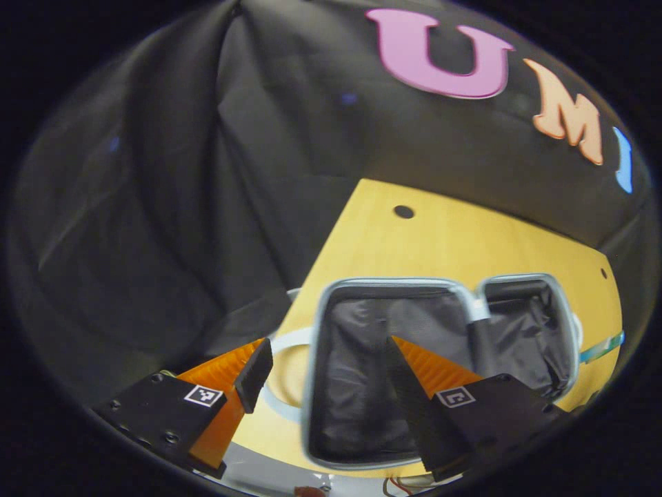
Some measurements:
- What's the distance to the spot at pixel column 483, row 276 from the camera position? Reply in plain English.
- Close to 370 mm.
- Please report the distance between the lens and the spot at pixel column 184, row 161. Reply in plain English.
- Looks like 431 mm.
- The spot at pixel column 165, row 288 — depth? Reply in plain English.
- Approximately 468 mm.
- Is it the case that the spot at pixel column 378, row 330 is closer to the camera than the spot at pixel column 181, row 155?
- yep
